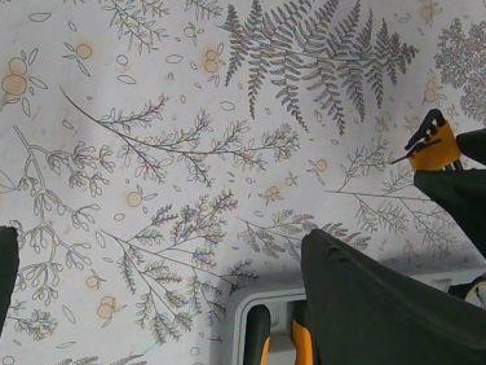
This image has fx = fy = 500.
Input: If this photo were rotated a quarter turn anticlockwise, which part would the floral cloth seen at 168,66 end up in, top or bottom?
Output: bottom
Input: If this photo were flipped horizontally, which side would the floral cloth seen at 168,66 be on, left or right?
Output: right
